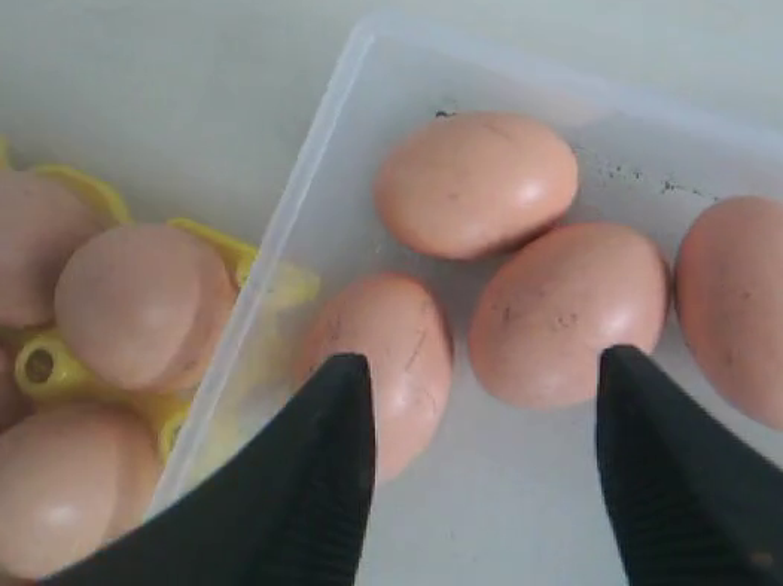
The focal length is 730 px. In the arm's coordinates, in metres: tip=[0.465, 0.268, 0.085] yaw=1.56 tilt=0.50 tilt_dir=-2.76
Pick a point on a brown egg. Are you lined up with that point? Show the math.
Brown egg: pixel (584, 289)
Spot straight below the gripper: (526, 362)
Offset right in the image: about 0.014 m
Offset up in the image: about 0.018 m
Image right, in the arm's axes = (cos(yaw), sin(yaw)) = (cos(1.56), sin(1.56)) = (0.011, 1.000)
Image up, in the arm's axes = (-sin(yaw), cos(yaw)) = (-1.000, 0.011)
Move = offset right * image right + offset up * image up = 0.014 * (0.011, 1.000) + 0.018 * (-1.000, 0.011) = (-0.018, 0.014) m
Target = tip + move = (0.465, 0.268) + (-0.018, 0.014) = (0.447, 0.282) m
Length of the move = sqrt((-0.018)^2 + 0.014^2) = 0.023 m
Lined up (within 0.02 m)? 0.023 >= 0.02, so no
